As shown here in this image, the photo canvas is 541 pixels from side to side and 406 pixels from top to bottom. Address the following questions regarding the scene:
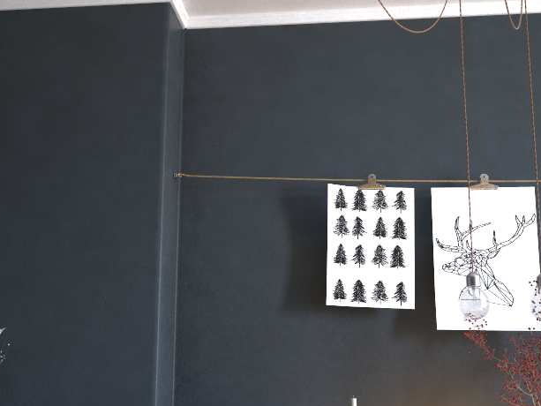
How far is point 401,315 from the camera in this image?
3578 mm

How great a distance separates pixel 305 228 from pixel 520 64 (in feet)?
4.23

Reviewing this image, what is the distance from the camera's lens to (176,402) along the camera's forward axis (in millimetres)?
3596

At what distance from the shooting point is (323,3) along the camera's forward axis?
384cm

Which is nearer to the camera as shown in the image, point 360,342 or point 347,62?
point 360,342

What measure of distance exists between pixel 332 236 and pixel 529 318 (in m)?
0.93

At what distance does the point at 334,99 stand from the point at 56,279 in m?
1.56

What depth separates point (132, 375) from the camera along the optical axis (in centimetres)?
334

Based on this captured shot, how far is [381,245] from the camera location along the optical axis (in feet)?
11.7

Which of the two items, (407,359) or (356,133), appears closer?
(407,359)

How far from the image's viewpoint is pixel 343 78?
385cm

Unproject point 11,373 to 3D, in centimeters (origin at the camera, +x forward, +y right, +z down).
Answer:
(340, -114, 75)

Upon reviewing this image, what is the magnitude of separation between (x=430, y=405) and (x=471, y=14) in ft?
6.13

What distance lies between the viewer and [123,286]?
343 centimetres

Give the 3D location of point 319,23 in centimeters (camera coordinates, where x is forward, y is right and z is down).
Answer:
(393, 25, -90)

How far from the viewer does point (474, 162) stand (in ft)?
12.1

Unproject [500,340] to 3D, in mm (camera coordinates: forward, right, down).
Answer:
(3510, 1029, 614)

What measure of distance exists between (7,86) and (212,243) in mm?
1223

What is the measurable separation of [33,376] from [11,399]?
0.14 m

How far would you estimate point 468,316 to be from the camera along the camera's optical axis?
2873 mm

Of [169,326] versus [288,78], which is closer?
[169,326]
